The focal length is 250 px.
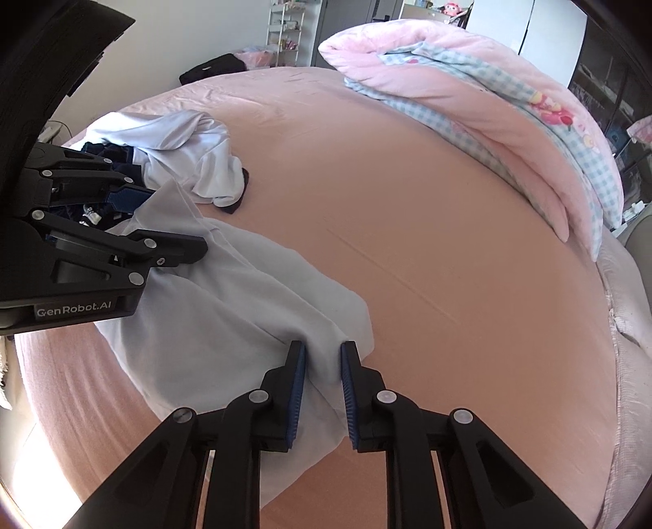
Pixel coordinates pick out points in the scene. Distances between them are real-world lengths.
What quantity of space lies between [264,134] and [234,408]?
43.7 cm

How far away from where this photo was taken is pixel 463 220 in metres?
0.32

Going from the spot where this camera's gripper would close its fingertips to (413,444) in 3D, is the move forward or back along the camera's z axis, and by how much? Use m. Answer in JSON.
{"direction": "back", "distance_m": 0.075}

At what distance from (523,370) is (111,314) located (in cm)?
33.1

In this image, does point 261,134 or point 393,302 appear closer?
point 393,302

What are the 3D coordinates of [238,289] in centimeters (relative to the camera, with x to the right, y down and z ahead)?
(-5.0, 0.4, 13.9)

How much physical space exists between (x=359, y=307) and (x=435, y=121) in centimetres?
66.2

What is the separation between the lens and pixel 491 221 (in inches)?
13.41

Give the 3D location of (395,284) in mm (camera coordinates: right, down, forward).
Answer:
(66, 0, 232)

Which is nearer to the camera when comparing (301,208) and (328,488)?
(328,488)

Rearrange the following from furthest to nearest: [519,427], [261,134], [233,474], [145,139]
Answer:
1. [261,134]
2. [145,139]
3. [519,427]
4. [233,474]

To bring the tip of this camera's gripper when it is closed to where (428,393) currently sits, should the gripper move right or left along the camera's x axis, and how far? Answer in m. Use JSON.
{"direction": "right", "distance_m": 0.080}

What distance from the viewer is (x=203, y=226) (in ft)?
0.49

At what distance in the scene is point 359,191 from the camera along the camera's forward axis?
309mm

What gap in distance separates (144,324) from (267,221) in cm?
16.9

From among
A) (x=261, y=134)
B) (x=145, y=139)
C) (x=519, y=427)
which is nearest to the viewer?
(x=519, y=427)

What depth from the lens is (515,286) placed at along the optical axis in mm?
266

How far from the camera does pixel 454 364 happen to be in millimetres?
192

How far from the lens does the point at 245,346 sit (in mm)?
123

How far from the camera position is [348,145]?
38.9cm

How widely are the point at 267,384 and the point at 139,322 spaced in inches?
3.45

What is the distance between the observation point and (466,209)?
0.34 meters

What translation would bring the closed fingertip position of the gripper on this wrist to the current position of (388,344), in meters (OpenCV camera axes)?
(0.050, 0.012, 0.067)

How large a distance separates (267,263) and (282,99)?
0.59 m

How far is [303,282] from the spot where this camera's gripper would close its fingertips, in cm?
5.3

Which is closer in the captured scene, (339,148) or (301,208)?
(301,208)

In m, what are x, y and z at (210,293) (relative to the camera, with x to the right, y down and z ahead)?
(-0.067, 0.006, 0.136)
